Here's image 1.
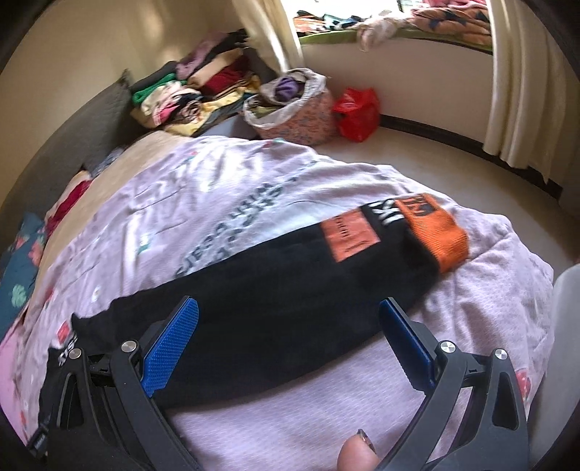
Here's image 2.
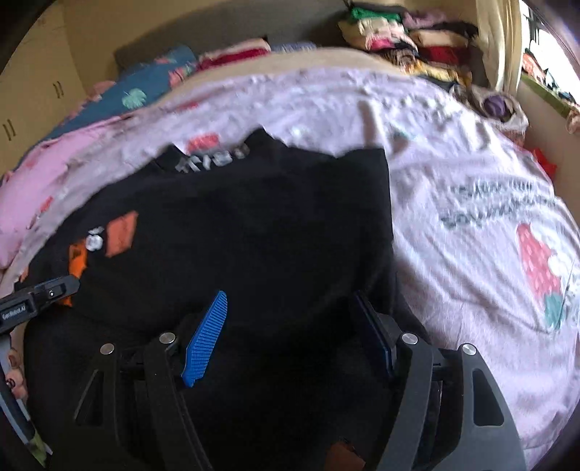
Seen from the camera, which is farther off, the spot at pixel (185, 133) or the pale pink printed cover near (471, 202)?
the spot at pixel (185, 133)

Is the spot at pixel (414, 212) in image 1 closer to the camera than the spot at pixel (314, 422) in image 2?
no

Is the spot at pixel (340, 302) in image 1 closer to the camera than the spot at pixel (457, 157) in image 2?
yes

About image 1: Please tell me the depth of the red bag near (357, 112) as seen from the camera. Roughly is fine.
108 cm

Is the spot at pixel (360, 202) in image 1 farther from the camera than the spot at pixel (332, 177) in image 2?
yes

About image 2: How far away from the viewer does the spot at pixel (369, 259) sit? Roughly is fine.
13 cm

